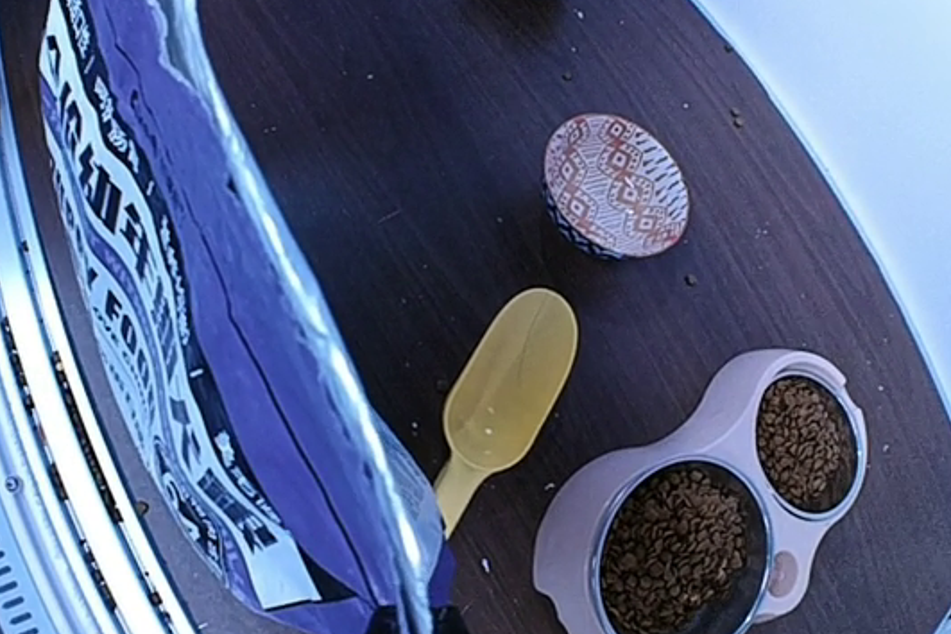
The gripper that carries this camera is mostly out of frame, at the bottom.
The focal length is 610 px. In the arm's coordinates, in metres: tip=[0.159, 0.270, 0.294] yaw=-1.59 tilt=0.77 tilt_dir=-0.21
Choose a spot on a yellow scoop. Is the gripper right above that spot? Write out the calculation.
Yellow scoop: at (500, 400)
Where the gripper would land: (338, 548)
Offset right in the picture: about 0.095 m
Offset up in the picture: about 0.089 m
Picture right, in the arm's axes = (cos(yaw), sin(yaw)) = (cos(-1.59), sin(-1.59)) = (-0.019, -1.000)
Picture up, in the arm's axes = (-sin(yaw), cos(yaw)) = (1.000, -0.019)
Move = offset right * picture right + offset up * picture up = 0.095 * (-0.019, -1.000) + 0.089 * (1.000, -0.019) = (0.087, -0.097) m
Target = tip + move = (0.159, 0.270) + (0.087, -0.097) = (0.246, 0.173) m
Length of the move = sqrt(0.087^2 + (-0.097)^2) = 0.130 m
Lined up (within 0.02 m)? 0.130 >= 0.02, so no
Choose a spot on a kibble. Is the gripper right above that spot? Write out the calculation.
Kibble: at (676, 541)
Where the gripper would land: (338, 548)
Offset right in the picture: about 0.199 m
Offset up in the picture: about -0.006 m
Picture right, in the arm's axes = (cos(yaw), sin(yaw)) = (cos(-1.59), sin(-1.59)) = (-0.019, -1.000)
Picture up, in the arm's axes = (-sin(yaw), cos(yaw)) = (1.000, -0.019)
Move = offset right * picture right + offset up * picture up = 0.199 * (-0.019, -1.000) + (-0.006) * (1.000, -0.019) = (-0.010, -0.199) m
Target = tip + move = (0.159, 0.270) + (-0.010, -0.199) = (0.149, 0.071) m
Length of the move = sqrt((-0.010)^2 + (-0.199)^2) = 0.199 m
Lined up (within 0.02 m)? 0.199 >= 0.02, so no
